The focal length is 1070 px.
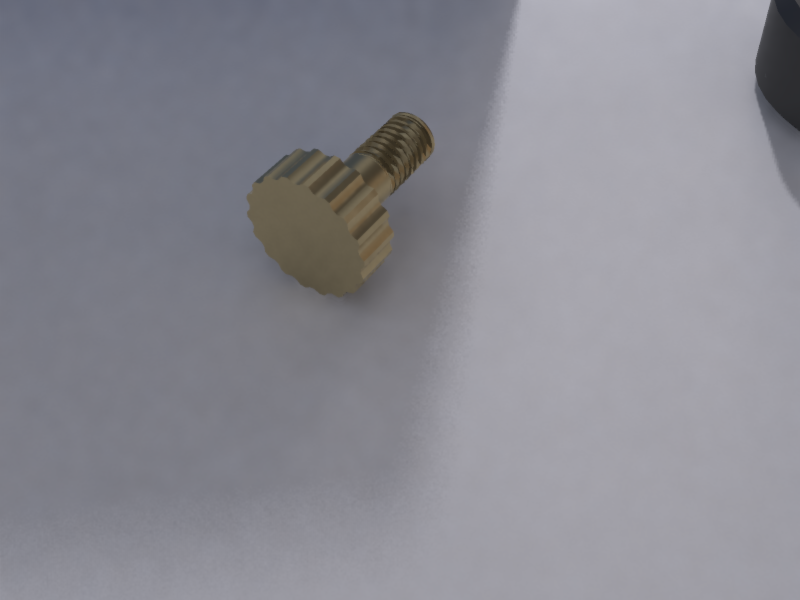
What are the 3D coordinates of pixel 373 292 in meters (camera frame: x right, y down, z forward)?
(-0.007, -0.002, 0.290)

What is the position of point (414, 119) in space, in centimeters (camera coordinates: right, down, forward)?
(0.4, -5.1, 30.0)

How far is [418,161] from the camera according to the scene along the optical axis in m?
0.300

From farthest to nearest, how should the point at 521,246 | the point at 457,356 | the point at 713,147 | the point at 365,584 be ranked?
the point at 713,147 → the point at 521,246 → the point at 457,356 → the point at 365,584

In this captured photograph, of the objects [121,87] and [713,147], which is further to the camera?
[121,87]

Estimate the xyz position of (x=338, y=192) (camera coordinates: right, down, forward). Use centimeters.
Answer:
(-1.5, -2.6, 26.4)

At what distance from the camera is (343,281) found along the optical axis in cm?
27.9

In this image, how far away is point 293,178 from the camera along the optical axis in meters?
0.266

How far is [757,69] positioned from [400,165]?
0.435 feet

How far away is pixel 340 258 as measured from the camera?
10.77 inches

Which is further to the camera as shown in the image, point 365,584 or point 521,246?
point 521,246

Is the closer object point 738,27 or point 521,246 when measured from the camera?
point 521,246

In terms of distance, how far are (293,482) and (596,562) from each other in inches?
2.79

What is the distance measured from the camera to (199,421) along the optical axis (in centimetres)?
26.1

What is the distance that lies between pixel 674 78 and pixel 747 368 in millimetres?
125

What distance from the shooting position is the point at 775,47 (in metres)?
0.329

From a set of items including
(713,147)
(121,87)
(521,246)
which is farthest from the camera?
(121,87)

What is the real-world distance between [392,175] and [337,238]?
0.101ft

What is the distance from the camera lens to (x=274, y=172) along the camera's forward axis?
270 millimetres

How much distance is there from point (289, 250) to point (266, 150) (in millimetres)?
60

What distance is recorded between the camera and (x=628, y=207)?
31.1 centimetres

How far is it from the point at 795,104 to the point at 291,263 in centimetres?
16.2

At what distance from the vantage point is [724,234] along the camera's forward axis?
11.92 inches
